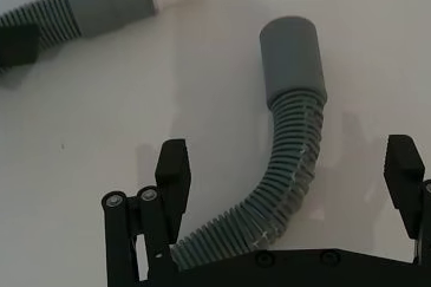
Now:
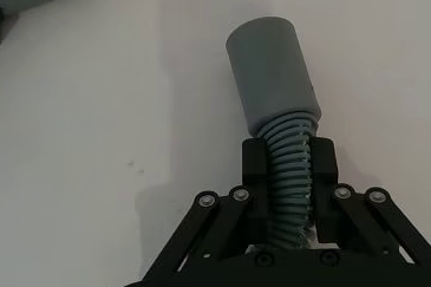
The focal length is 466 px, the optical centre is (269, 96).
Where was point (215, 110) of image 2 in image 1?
[248, 96]
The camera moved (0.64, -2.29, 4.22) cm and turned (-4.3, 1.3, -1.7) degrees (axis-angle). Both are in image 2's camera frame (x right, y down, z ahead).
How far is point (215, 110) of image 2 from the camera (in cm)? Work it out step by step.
Match in image 1: (248, 96)
Lens distortion: small
With the camera's turn undone = (248, 96) rotated by (4.3, -1.3, 1.7) degrees = (238, 60)
Parallax in y = 60 - 110 = -50 px
Pixels from centre = 60 - 96 = -36 px
Depth = (focal length * move down - pixels from centre * move ahead) / parallax = (466 * (-2.29) - (-36) * 4.22) / (-50) = (-1067.14 - (-151.92)) / (-50) = -915.22 / (-50) = 18.3 cm
